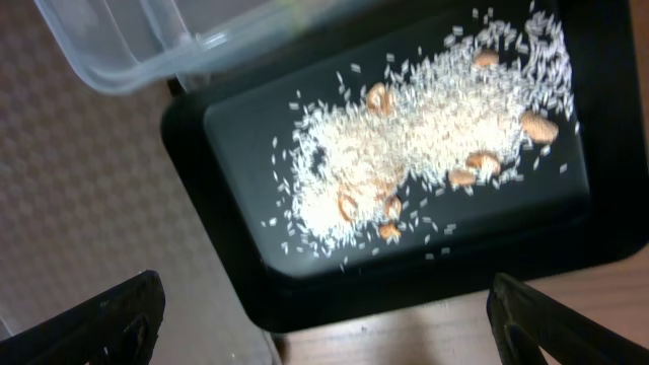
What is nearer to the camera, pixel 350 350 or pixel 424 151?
pixel 424 151

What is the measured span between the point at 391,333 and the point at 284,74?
0.760ft

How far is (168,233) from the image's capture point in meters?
0.280

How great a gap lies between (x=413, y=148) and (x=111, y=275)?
290 mm

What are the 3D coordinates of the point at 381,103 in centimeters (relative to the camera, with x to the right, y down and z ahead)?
(4.1, -5.3, 22.5)

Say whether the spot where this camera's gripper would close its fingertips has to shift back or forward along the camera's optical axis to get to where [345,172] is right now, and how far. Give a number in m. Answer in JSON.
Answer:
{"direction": "forward", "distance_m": 0.147}

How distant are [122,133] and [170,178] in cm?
5.2

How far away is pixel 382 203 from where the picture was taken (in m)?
0.247

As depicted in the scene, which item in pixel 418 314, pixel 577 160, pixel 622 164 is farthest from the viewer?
pixel 418 314

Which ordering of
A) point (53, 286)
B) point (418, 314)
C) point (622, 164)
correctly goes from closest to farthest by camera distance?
point (622, 164) < point (418, 314) < point (53, 286)

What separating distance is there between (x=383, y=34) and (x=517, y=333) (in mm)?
189

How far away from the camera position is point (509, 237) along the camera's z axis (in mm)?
244

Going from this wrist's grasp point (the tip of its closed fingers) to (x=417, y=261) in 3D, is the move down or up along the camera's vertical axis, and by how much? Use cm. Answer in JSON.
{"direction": "down", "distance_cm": 2.8}

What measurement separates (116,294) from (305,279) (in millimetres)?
212

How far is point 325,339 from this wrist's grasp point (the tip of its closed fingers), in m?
0.229

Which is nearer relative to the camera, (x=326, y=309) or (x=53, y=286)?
(x=326, y=309)

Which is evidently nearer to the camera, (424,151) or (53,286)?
(424,151)

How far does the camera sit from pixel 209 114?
246mm

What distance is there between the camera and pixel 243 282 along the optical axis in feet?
0.834

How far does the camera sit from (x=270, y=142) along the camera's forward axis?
9.71 inches

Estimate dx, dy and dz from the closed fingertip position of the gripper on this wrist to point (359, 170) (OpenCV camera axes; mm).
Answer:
(28, -42, 145)

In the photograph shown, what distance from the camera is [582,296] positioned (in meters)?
0.253

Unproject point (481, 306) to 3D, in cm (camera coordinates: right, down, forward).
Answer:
(13.1, 10.3, 26.7)

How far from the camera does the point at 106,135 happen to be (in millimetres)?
262

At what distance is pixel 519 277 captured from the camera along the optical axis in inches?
8.37

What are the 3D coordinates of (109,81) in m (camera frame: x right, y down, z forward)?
(-0.094, -0.044, 0.144)

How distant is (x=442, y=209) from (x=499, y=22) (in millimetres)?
129
